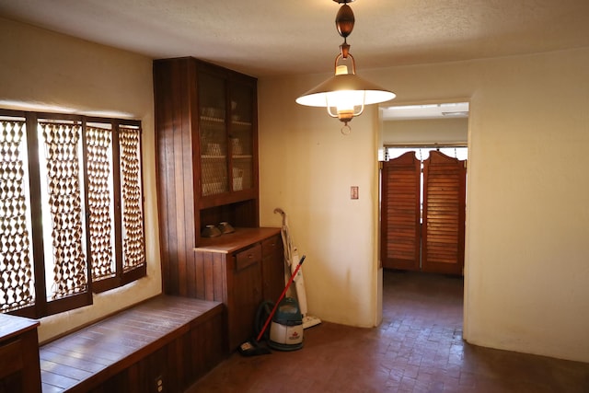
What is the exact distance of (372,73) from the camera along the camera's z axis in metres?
3.75

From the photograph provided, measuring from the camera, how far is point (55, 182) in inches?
104

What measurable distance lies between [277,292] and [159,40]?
2.43m

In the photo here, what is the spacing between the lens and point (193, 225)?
3311mm

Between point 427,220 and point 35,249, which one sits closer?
point 35,249

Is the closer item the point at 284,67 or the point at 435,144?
the point at 284,67

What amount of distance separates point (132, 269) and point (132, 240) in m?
0.21

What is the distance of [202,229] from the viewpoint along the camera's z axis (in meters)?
3.74

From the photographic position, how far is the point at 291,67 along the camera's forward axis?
144 inches

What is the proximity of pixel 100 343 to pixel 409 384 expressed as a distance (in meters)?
2.04

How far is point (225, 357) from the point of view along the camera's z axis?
3.33 m

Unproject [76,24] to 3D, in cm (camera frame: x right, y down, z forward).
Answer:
(-123, -98, 243)

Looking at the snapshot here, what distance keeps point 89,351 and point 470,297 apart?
114 inches

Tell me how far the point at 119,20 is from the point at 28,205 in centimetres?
118

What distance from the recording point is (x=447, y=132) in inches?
233

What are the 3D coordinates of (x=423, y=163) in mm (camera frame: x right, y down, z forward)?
(1645, -421, 5445)

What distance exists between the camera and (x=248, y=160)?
13.5ft

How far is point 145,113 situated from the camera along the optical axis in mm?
3297

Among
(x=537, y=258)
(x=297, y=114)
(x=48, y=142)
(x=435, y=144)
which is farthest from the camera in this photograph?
(x=435, y=144)

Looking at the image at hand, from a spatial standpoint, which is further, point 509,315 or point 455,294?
point 455,294

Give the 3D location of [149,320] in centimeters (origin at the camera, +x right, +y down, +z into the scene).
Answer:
(-99, 85, 293)

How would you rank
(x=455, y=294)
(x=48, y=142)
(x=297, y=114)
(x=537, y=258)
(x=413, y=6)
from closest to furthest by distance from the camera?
1. (x=413, y=6)
2. (x=48, y=142)
3. (x=537, y=258)
4. (x=297, y=114)
5. (x=455, y=294)

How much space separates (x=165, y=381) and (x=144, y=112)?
193 centimetres
